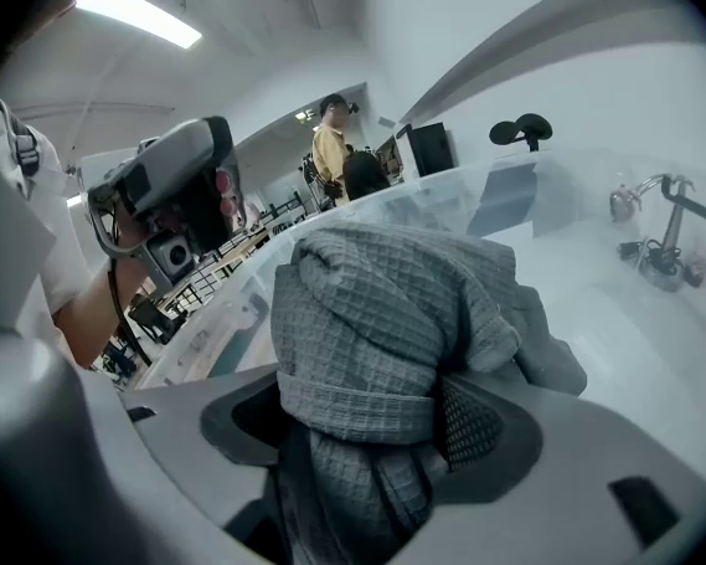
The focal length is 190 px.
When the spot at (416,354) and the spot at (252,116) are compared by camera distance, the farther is the spot at (252,116).
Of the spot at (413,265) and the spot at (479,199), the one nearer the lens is the spot at (413,265).
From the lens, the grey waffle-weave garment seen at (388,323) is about 0.066 m away.
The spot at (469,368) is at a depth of 0.069 m.
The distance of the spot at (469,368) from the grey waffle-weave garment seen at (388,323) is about 0.044 m.
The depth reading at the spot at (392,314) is 0.067 m.
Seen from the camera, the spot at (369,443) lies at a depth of 0.056 m.
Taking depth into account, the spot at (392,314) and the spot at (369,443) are 0.049 m apart.
